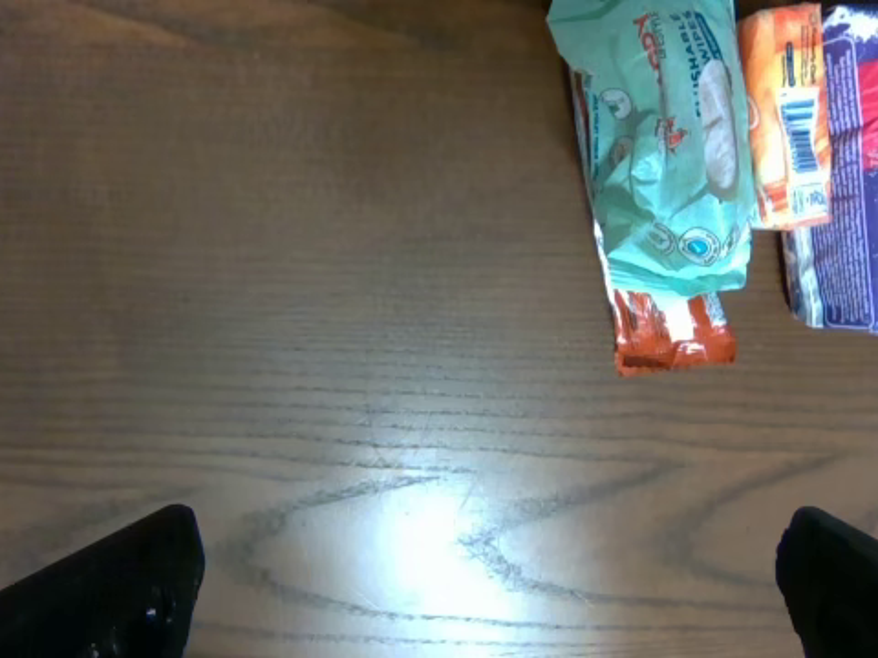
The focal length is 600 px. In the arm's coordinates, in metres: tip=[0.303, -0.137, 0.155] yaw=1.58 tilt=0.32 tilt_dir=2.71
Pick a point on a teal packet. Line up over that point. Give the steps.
Teal packet: at (648, 48)
Spot straight below the gripper: (432, 343)
Error right in the image: about 0.062 m
Error up in the image: about 0.104 m
Image right, in the arm's axes = (cos(yaw), sin(yaw)) = (cos(1.58), sin(1.58)) = (-0.009, 1.000)
Image up, in the arm's axes = (-sin(yaw), cos(yaw)) = (-1.000, -0.009)
Move = error right * image right + error up * image up = 0.062 * (-0.009, 1.000) + 0.104 * (-1.000, -0.009) = (-0.105, 0.061) m
Target = tip + move = (0.303, -0.137) + (-0.105, 0.061) = (0.198, -0.076) m
Distance to move = sqrt((-0.105)^2 + 0.061^2) = 0.121 m
Lined up before the move (within 0.02 m)? 0.121 >= 0.02, so no
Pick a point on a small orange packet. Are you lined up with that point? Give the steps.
Small orange packet: at (781, 35)
Spot straight below the gripper: (432, 343)
Error right in the image: about 0.112 m
Error up in the image: about 0.114 m
Image right, in the arm's axes = (cos(yaw), sin(yaw)) = (cos(1.58), sin(1.58)) = (-0.009, 1.000)
Image up, in the arm's axes = (-sin(yaw), cos(yaw)) = (-1.000, -0.009)
Move = error right * image right + error up * image up = 0.112 * (-0.009, 1.000) + 0.114 * (-1.000, -0.009) = (-0.115, 0.111) m
Target = tip + move = (0.303, -0.137) + (-0.115, 0.111) = (0.188, -0.026) m
Distance to move = sqrt((-0.115)^2 + 0.111^2) = 0.160 m
Lined up (within 0.02 m)? 0.160 >= 0.02, so no
